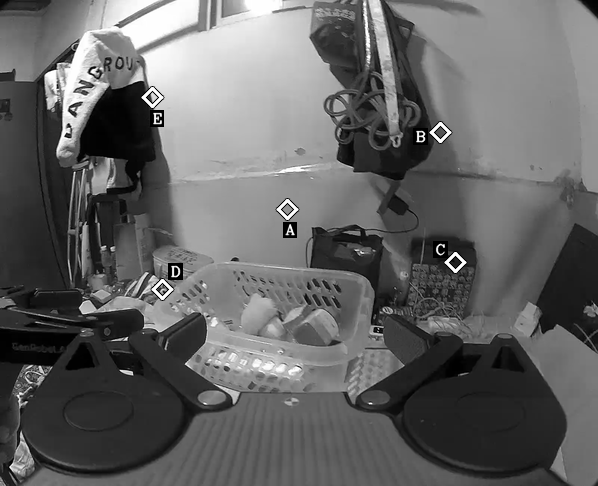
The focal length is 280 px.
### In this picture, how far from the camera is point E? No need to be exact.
Maybe 1027 millimeters.

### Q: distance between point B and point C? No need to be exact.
Just about 467 millimeters.

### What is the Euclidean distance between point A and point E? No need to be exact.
My estimate is 849 millimeters.

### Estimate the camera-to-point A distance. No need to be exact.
It's about 1051 millimeters away.

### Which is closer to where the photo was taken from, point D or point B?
Point B, by the look of it.

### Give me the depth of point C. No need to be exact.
896 millimeters.

